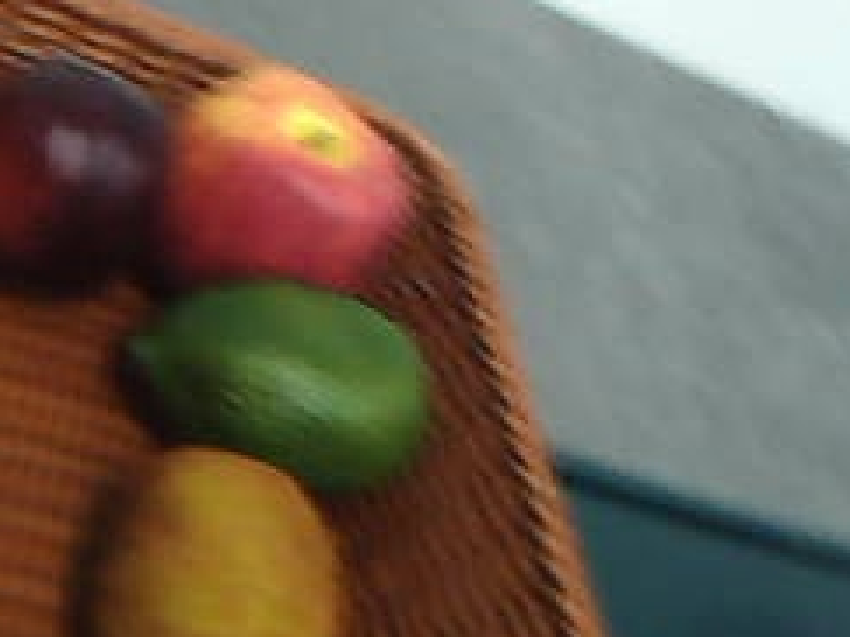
the red apple at (278, 176)_width = 0.071 m
distance from camera to the red apple at (278, 176) = 0.427 m
